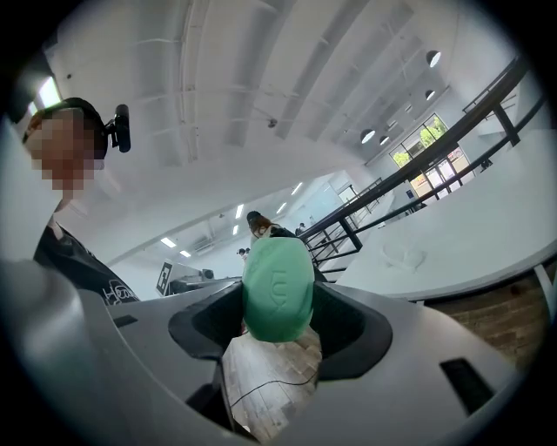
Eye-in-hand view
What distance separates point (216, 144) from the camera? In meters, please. 2.597 meters
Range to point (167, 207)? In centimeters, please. 192.1 centimeters
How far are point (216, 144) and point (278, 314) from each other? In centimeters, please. 341.6 centimeters
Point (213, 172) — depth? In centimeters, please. 254.3 centimeters
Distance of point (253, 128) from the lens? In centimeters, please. 292.3 centimeters
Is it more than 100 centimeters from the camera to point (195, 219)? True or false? True
